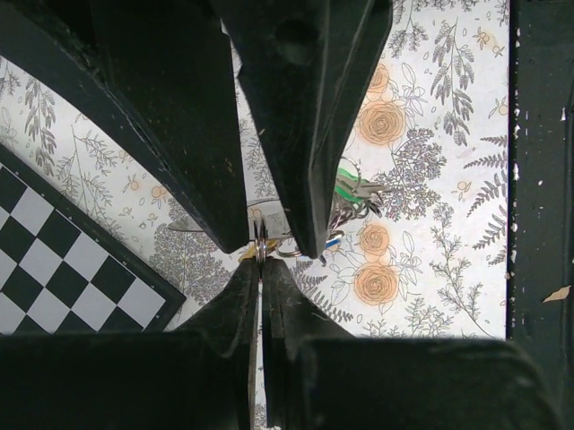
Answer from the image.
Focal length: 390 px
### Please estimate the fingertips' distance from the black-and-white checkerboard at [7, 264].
359 mm

